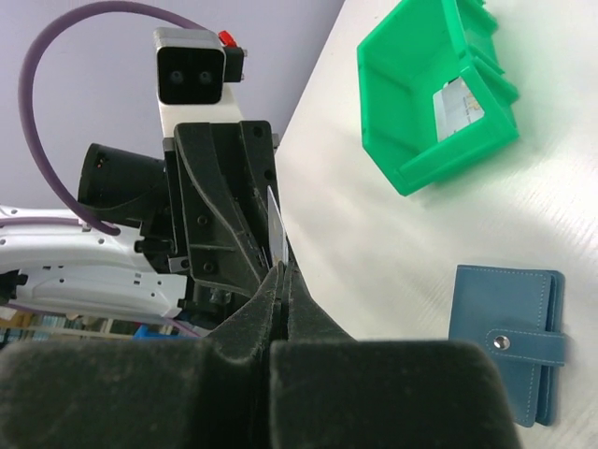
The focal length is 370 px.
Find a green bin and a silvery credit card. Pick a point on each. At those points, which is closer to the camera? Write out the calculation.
Green bin: pixel (436, 95), depth ≈ 39.1 cm
Silvery credit card: pixel (277, 234), depth ≈ 19.3 cm
Depths: 19.3 < 39.1
Closer to the camera: silvery credit card
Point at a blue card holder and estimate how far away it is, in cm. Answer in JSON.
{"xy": [507, 311], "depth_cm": 26.7}
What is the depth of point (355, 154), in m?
0.51
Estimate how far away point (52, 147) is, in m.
0.66
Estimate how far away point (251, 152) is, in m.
0.23
